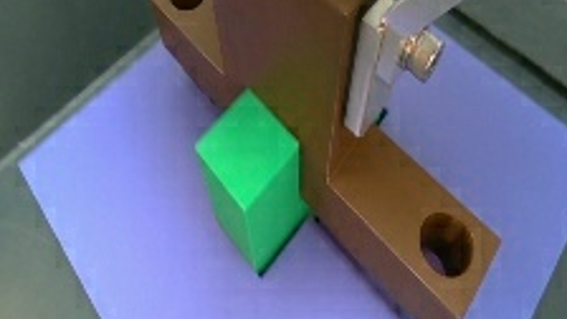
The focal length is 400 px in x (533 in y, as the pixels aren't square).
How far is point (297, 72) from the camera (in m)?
0.129
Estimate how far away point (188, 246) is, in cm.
19.4
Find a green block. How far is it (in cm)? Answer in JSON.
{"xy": [249, 160], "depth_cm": 15.5}
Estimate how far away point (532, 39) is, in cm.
29.9
